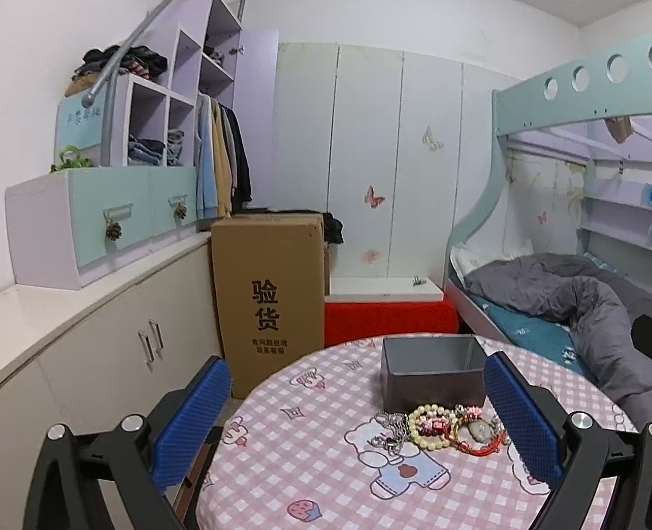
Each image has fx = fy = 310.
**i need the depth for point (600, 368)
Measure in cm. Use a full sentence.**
The depth of point (600, 368) is 65 cm.

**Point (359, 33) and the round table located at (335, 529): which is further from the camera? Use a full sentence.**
Of point (359, 33) and the round table located at (335, 529), the more remote from the camera is point (359, 33).

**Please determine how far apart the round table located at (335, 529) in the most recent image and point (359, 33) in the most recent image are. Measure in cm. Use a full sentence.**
The round table located at (335, 529) in the most recent image and point (359, 33) in the most recent image are 217 cm apart.

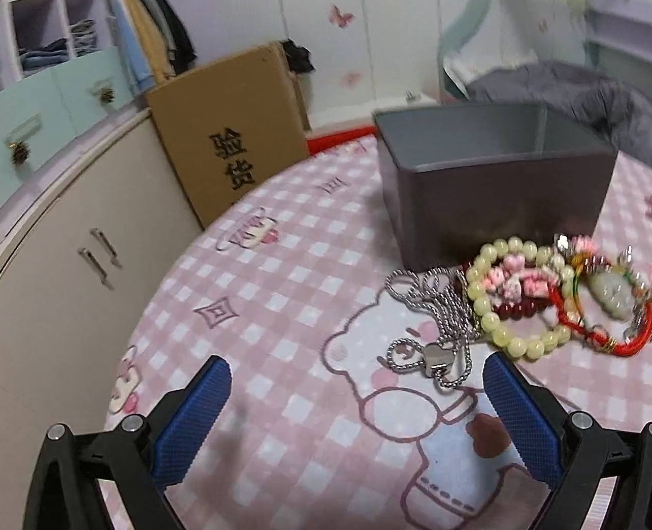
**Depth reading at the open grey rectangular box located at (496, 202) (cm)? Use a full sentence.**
The open grey rectangular box located at (496, 202) is at a depth of 14 cm.

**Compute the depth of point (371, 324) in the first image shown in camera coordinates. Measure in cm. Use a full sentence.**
The depth at point (371, 324) in the first image shown is 165 cm.

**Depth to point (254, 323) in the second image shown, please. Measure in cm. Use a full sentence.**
From where the picture was taken, point (254, 323) in the second image shown is about 18 cm away.

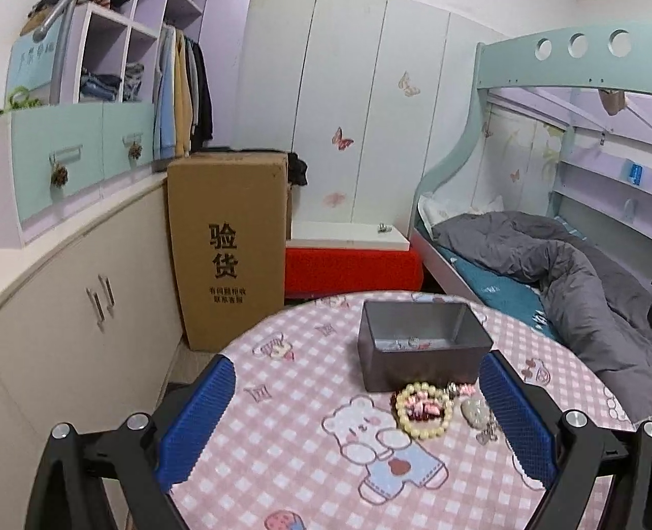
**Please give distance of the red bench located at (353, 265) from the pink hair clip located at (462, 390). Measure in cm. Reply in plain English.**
Straight-line distance, the red bench located at (353, 265) to the pink hair clip located at (462, 390): 130 cm.

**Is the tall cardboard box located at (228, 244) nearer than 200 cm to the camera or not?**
yes

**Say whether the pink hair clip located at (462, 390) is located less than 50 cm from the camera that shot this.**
yes

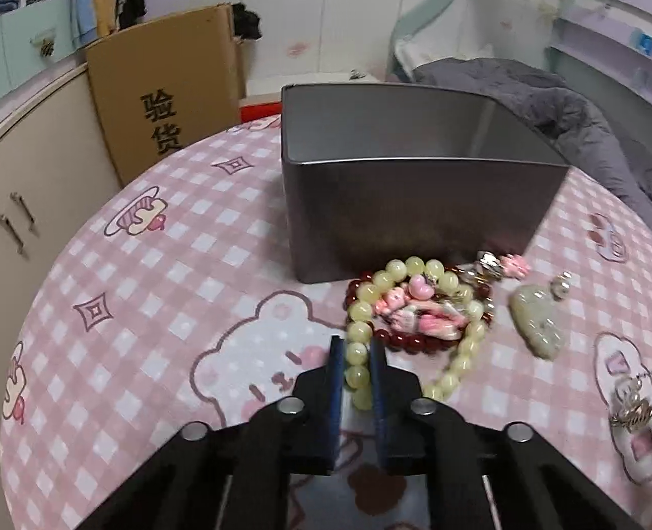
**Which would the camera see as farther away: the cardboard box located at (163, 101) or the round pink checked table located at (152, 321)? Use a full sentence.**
As for the cardboard box located at (163, 101) and the round pink checked table located at (152, 321), the farther away is the cardboard box.

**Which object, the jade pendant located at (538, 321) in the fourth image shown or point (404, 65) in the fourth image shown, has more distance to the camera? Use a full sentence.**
Of the jade pendant located at (538, 321) in the fourth image shown and point (404, 65) in the fourth image shown, the one with the larger depth is point (404, 65) in the fourth image shown.

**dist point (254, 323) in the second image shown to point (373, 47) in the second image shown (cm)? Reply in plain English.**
Straight-line distance, point (254, 323) in the second image shown to point (373, 47) in the second image shown: 164 cm.

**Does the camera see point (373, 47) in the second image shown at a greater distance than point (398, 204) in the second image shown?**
yes

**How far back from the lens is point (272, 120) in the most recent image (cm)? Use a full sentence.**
From the lens, point (272, 120) in the most recent image is about 28 cm away.

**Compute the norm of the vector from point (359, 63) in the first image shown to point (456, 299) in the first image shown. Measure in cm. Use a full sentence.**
The straight-line distance between point (359, 63) in the first image shown and point (456, 299) in the first image shown is 155 cm.

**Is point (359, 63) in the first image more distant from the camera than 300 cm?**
no

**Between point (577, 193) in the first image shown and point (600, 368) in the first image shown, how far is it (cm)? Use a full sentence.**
The direct distance between point (600, 368) in the first image shown and point (577, 193) in the first image shown works out to 173 cm.

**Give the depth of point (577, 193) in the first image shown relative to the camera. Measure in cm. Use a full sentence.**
The image puts point (577, 193) in the first image shown at a depth of 174 cm.

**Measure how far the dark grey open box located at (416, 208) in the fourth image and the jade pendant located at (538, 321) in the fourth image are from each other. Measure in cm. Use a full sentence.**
Measured point to point, the dark grey open box located at (416, 208) in the fourth image and the jade pendant located at (538, 321) in the fourth image are 9 cm apart.

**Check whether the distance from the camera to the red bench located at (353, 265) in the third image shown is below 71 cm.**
no

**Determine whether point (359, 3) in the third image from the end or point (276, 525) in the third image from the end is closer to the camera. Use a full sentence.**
Between point (276, 525) in the third image from the end and point (359, 3) in the third image from the end, the nearer to the camera turns out to be point (276, 525) in the third image from the end.

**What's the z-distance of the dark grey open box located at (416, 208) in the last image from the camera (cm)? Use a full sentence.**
The dark grey open box located at (416, 208) in the last image appears at a camera distance of 13 cm.

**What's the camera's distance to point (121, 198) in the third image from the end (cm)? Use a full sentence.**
Point (121, 198) in the third image from the end sits 69 cm from the camera.

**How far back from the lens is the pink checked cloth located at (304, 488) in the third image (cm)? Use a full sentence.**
The distance from the camera to the pink checked cloth located at (304, 488) in the third image is 22 cm.

